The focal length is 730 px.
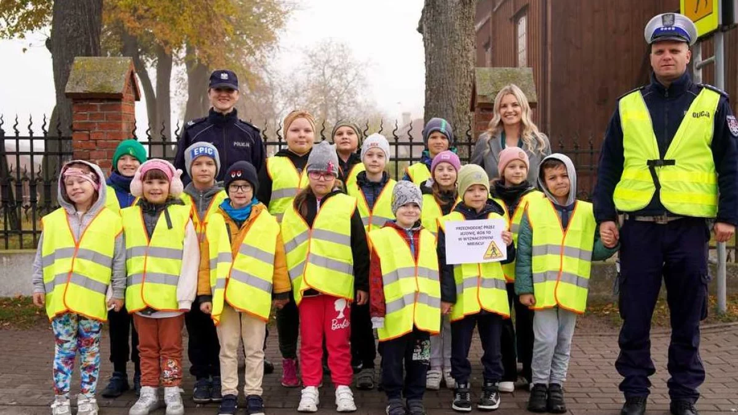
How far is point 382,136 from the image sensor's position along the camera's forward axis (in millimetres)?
5527

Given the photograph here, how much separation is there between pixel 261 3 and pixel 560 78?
2228 centimetres

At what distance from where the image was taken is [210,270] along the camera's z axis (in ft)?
16.0

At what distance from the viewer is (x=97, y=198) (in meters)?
4.89

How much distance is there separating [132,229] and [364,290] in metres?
1.61

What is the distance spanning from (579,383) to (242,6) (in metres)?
29.1

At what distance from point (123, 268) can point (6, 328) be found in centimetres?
340

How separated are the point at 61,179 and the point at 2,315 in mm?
3675

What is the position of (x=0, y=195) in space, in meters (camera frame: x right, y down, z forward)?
(-4.74, -0.15, 9.41)

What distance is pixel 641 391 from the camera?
4.68m

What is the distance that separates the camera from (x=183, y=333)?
7289 mm

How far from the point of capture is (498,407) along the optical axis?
4953mm

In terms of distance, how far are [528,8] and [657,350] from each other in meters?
11.1

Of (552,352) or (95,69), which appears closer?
(552,352)

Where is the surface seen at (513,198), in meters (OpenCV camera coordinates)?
(1.05, -0.06, 5.29)

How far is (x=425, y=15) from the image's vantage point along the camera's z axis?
8.98 metres

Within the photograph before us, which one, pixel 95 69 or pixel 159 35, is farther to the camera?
pixel 159 35

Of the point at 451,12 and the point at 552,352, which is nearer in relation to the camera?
the point at 552,352

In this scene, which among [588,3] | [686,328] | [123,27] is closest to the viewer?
[686,328]

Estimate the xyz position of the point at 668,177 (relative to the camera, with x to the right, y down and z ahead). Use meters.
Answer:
(1.84, -0.18, 4.48)

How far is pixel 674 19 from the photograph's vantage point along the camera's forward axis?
4570 mm

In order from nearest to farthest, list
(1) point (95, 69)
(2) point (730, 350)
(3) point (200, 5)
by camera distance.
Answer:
1. (2) point (730, 350)
2. (1) point (95, 69)
3. (3) point (200, 5)

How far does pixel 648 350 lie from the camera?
473 cm
